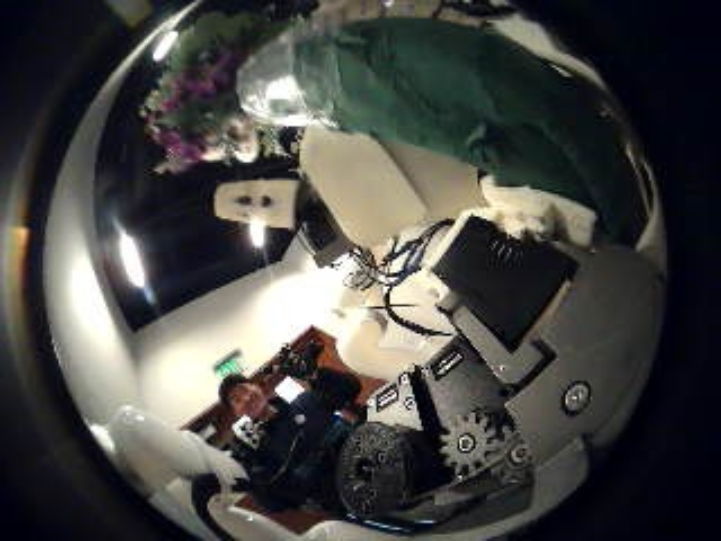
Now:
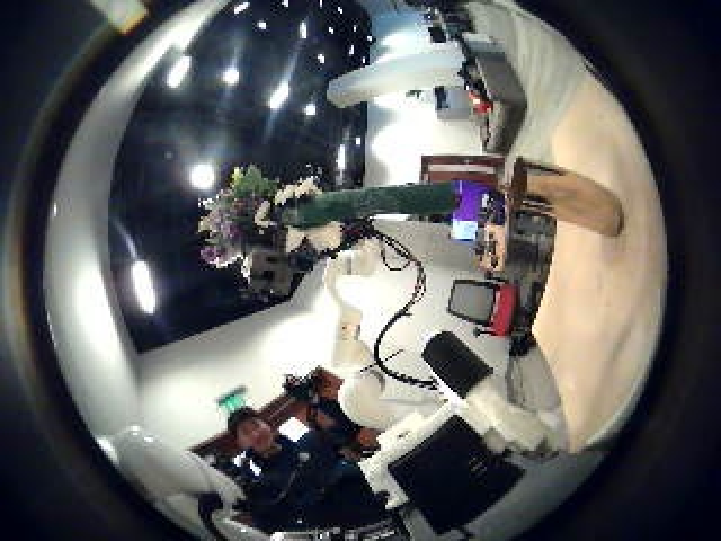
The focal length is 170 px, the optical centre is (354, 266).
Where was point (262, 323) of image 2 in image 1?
[255, 285]
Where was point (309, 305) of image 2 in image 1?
[300, 266]
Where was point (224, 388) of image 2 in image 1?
[220, 354]
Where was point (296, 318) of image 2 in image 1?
[288, 279]
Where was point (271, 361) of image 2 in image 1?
[266, 324]
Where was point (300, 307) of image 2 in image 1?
[292, 268]
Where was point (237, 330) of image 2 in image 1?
[230, 294]
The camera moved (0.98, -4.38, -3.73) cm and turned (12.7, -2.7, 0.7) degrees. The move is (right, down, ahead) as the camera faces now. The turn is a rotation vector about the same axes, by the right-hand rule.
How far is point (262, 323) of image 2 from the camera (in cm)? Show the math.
In image 1: (255, 285)
Lens distortion: too large to triangulate
Estimated depth ≈ 267.2 cm
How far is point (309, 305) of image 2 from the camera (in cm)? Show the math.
In image 1: (300, 266)
Lens distortion: small
Corrected for the turn = (300, 266) rotated by (-12.7, 2.7, -0.7) degrees = (308, 305)
Shift in x = 308 − 309 = -1 px, too small to triangulate
Estimated depth ≈ 337.5 cm
